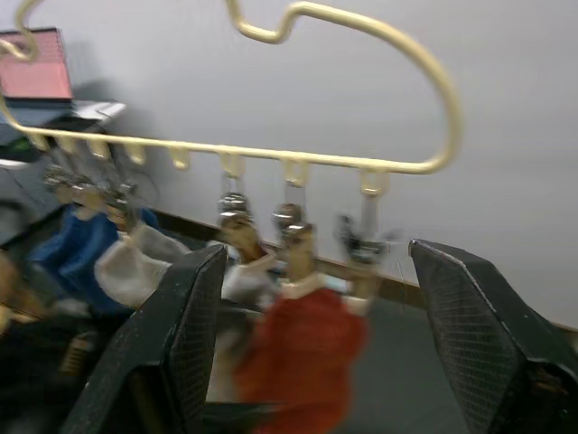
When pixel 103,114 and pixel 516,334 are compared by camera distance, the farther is pixel 103,114.
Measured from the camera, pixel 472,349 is 72 millimetres away.
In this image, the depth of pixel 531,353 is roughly 59 millimetres.
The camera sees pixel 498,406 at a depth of 64 millimetres.
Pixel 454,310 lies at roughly 80 millimetres from the camera.
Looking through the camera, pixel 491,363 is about 66 millimetres away.
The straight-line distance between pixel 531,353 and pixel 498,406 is 13 millimetres.
